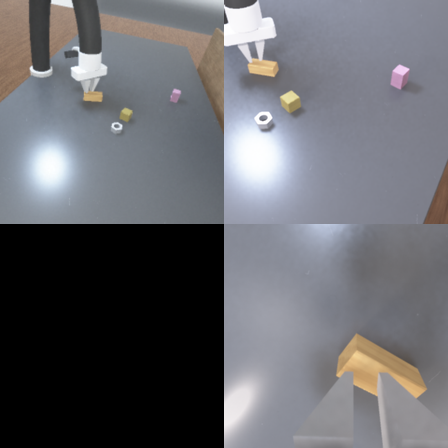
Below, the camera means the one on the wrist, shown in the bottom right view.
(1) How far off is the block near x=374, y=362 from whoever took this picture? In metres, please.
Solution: 0.123
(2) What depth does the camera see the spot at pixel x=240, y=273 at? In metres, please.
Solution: 0.128
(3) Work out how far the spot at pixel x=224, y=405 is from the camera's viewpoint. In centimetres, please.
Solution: 20.5
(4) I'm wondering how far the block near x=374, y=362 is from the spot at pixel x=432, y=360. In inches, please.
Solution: 2.5
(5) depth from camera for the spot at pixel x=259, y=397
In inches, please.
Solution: 7.6
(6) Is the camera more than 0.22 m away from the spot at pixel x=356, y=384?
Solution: No.
